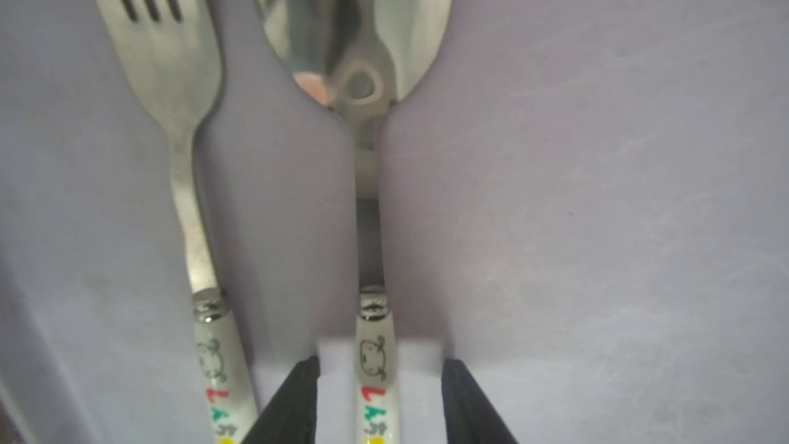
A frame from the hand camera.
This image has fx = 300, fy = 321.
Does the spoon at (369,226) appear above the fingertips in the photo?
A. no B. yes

B

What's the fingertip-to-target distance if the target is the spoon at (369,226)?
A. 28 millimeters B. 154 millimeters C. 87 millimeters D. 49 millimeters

D

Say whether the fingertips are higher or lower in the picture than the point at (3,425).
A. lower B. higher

B

